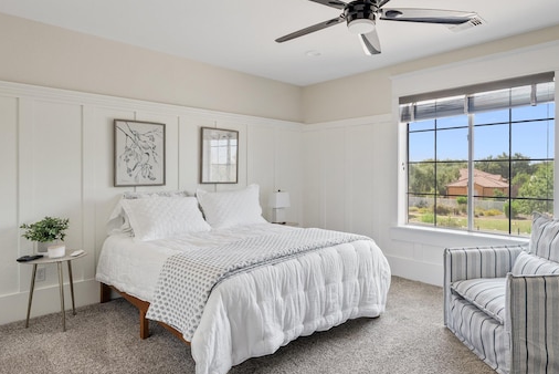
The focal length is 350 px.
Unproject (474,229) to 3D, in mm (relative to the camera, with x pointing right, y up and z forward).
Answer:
(2140, -465, 3732)

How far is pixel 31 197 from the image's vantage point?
10.8 feet

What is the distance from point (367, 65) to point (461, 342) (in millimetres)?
3172

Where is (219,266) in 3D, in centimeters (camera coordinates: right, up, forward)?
(-36, -49, 225)

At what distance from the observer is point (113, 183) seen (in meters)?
3.72

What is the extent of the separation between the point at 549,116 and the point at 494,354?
2315mm

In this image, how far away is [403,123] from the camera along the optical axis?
4210 mm

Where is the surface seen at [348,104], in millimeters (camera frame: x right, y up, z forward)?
(956, 1133, 4763)

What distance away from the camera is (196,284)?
7.20ft

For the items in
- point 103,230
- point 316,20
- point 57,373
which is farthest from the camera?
point 103,230

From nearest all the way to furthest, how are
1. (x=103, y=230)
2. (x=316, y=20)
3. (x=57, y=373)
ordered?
(x=57, y=373), (x=316, y=20), (x=103, y=230)

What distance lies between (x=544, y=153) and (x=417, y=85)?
149 centimetres

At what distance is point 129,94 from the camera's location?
12.5 ft

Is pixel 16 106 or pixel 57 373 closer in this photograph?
pixel 57 373

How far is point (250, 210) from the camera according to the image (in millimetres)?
4100

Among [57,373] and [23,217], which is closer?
[57,373]

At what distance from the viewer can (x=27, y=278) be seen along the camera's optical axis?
3.32m

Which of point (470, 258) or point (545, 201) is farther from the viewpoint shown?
point (545, 201)

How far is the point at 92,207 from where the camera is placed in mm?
3607

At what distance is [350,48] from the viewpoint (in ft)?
12.1

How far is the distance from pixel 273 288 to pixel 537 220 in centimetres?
212

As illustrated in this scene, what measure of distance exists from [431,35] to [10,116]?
3851mm

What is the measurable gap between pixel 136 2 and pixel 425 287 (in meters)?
3.91
